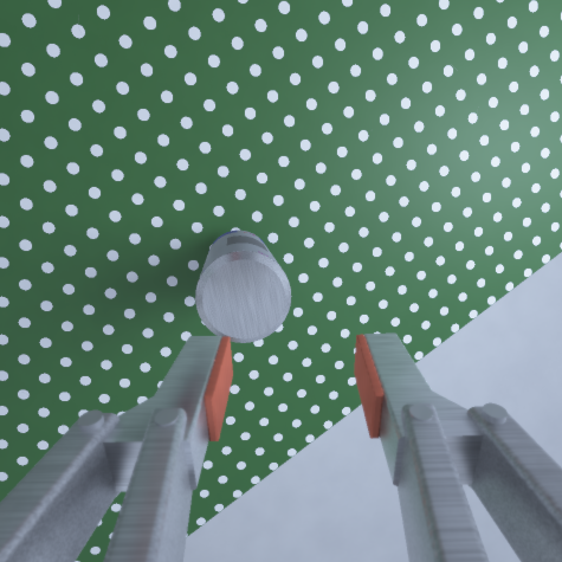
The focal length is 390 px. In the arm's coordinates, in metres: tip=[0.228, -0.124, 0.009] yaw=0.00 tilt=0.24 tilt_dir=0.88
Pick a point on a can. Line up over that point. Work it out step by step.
Can: pixel (241, 289)
Where the gripper would land: (264, 281)
Offset right in the image ≈ -0.012 m
Offset up in the image ≈ -0.004 m
Image right, in the arm's axes = (cos(yaw), sin(yaw)) = (cos(0.00), sin(0.00)) = (1.000, 0.000)
Image up, in the arm's axes = (-sin(yaw), cos(yaw)) = (0.000, 1.000)
Move = offset right · image right + offset up · image up = -0.012 · (1.000, 0.000) + (-0.004) · (0.000, 1.000) = (-0.012, -0.004) m
Goal = tip + move = (0.228, -0.124) + (-0.012, -0.004) = (0.216, -0.128) m
Length of the move = √((-0.012)² + (-0.004)²) = 0.013 m
Lined up before moving (within 0.02 m)? 0.013 < 0.02, so yes
